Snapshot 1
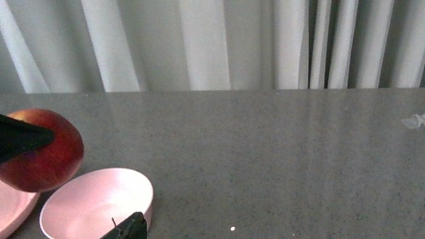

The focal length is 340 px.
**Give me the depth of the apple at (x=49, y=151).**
0.254 m.

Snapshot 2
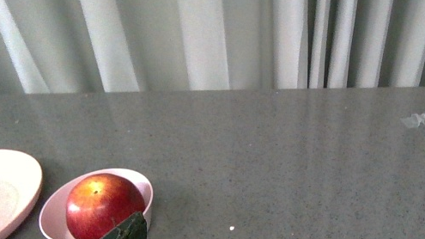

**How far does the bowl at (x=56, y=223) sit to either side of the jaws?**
0.240 m left.

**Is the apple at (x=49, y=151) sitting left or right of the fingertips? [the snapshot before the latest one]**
Left.

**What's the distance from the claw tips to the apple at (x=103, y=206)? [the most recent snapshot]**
0.292 m.

